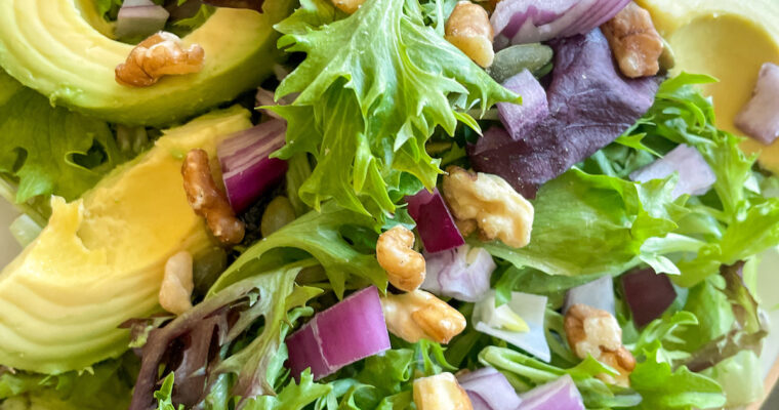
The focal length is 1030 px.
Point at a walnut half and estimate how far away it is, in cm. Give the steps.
Pixel: (159, 60)
Endpoints: (115, 73), (202, 48)
Size in the image = sqrt((202 - 115)**2 + (73 - 48)**2) = 91 px
Real size ~ 2.1 cm
Distance = focal length * real size / size in the image = 1030 * 2.1 / 91 = 23.8 cm
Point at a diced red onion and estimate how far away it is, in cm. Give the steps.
Pixel: (339, 335)
Endpoints: (289, 367), (381, 311)
Size in the image = sqrt((381 - 289)**2 + (367 - 311)**2) = 108 px
Real size ~ 2.5 cm
Distance = focal length * real size / size in the image = 1030 * 2.5 / 108 = 23.8 cm
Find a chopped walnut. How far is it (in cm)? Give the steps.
Pixel: (209, 199)
Endpoints: (187, 154), (234, 243)
Size in the image = sqrt((234 - 187)**2 + (243 - 154)**2) = 101 px
Real size ~ 2.4 cm
Distance = focal length * real size / size in the image = 1030 * 2.4 / 101 = 24.5 cm
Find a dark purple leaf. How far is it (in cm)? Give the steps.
Pixel: (569, 118)
Endpoints: (501, 175), (618, 73)
Size in the image = sqrt((618 - 501)**2 + (175 - 73)**2) = 155 px
Real size ~ 3.8 cm
Distance = focal length * real size / size in the image = 1030 * 3.8 / 155 = 25.3 cm
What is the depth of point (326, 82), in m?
0.21
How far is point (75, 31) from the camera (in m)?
0.25
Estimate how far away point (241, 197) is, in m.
0.25
